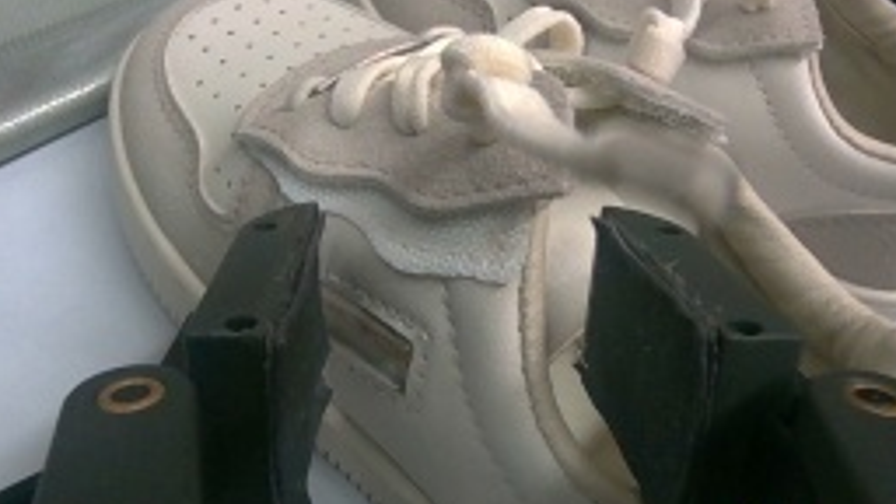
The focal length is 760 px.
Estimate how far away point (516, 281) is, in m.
0.102
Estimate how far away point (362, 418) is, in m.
0.109
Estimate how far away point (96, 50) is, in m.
0.182
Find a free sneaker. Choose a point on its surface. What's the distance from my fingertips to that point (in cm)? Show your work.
Where the fingertips would meet: at (453, 296), depth ≈ 11.4 cm
Free sneaker: at (288, 103), depth ≈ 11.8 cm
Forward = object depth - fingertip depth = 11.8 - 11.4 = 0.4 cm
Right of the fingertips ≈ -2.5 cm
Down from the fingertips ≈ -3.0 cm
Straight-line distance = sqrt(forward^2 + right^2 + down^2) = sqrt(0.4^2 + (-2.5)^2 + (-3.0)^2) = 3.9 cm
